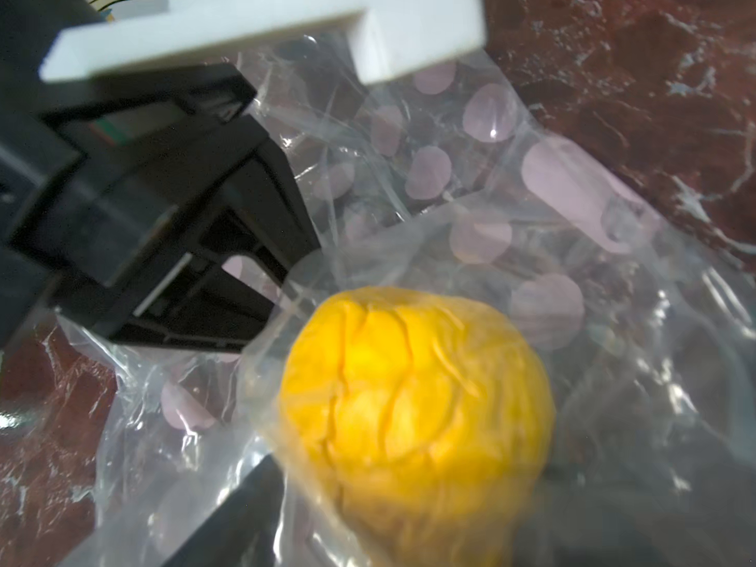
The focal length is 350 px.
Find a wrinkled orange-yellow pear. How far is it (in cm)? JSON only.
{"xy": [417, 407], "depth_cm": 7.4}
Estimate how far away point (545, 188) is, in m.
0.146
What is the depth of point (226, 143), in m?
0.094
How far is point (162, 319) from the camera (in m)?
0.104
